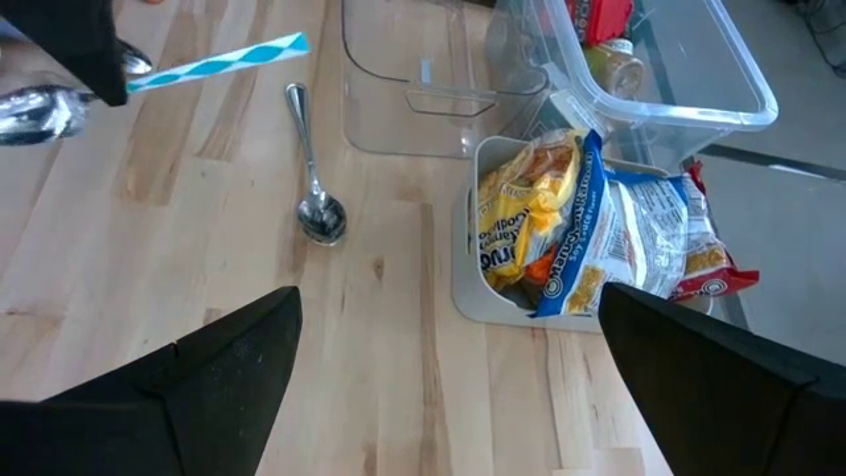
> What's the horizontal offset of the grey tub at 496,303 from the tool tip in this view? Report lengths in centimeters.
4.4 cm to the right
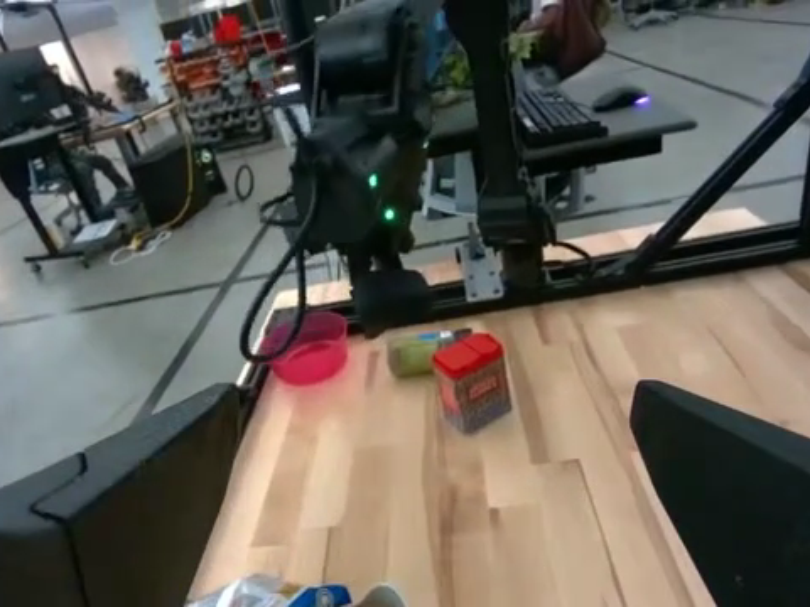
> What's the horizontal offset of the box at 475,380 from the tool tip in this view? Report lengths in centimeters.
7.5 cm to the right
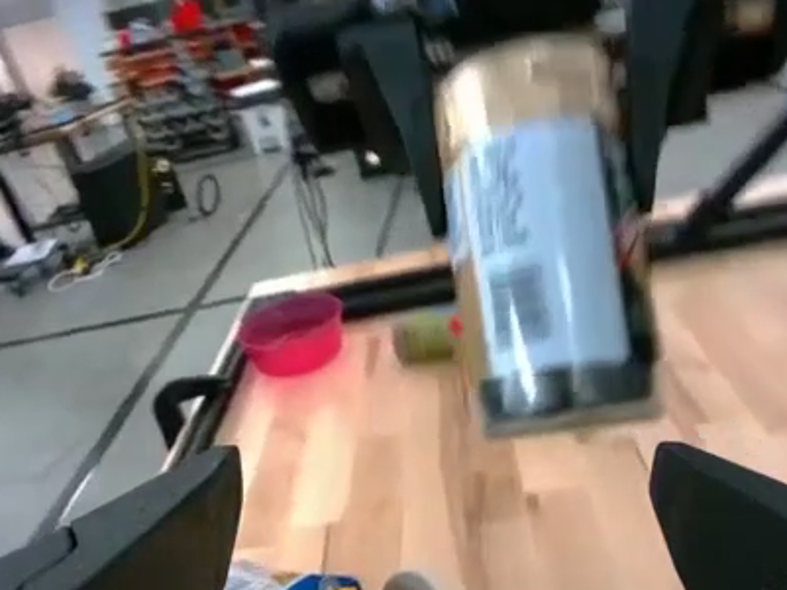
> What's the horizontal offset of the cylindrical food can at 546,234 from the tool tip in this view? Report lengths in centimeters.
3.3 cm to the right
